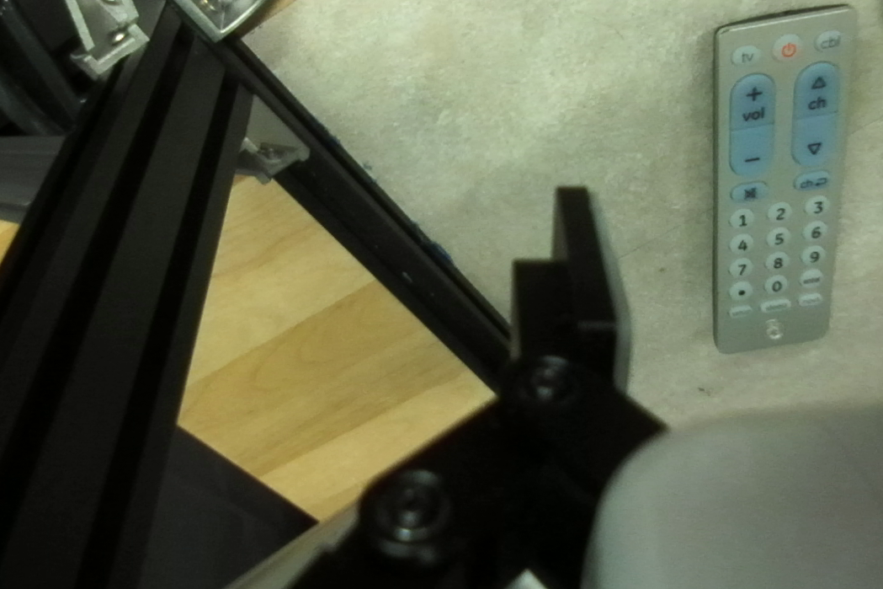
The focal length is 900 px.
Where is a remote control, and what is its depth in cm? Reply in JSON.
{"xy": [782, 51], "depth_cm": 30.8}
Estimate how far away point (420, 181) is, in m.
0.348
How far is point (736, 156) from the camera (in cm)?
32.9
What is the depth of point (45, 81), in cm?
29.0
